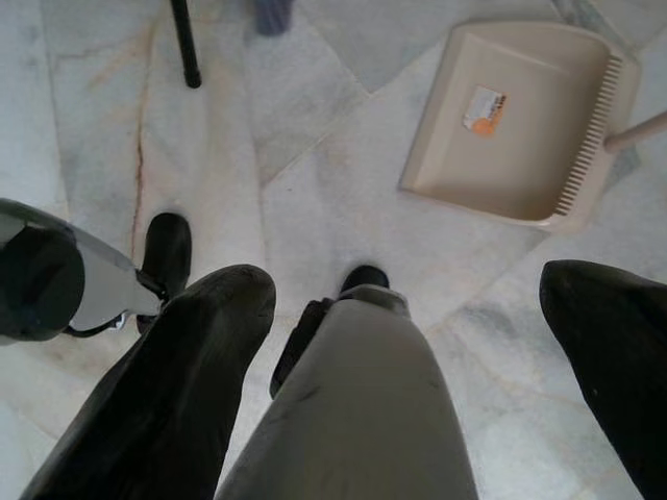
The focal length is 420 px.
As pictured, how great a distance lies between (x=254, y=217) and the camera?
64.0 centimetres

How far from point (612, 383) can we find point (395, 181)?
1.839 feet

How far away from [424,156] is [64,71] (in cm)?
57.7

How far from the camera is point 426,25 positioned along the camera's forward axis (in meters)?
0.603

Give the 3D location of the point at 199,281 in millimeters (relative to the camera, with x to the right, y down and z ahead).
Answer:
(-28, 7, 87)

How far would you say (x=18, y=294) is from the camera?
0.268 metres

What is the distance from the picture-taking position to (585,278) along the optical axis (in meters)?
0.085

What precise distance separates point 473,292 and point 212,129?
465 mm

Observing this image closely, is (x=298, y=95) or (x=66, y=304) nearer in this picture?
(x=66, y=304)

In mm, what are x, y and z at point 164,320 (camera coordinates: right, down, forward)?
(-29, 12, 71)

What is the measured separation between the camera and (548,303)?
0.316 ft

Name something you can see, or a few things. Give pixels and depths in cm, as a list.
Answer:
- dustpan (517, 125): 58.7 cm

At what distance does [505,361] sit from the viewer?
2.038 ft

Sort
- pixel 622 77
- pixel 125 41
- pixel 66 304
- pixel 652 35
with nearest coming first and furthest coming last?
pixel 66 304
pixel 622 77
pixel 652 35
pixel 125 41

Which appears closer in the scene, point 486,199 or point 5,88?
point 486,199

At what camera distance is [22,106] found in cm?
66.0

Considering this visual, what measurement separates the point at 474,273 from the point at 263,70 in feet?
1.441

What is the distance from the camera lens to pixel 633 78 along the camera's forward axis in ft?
1.657
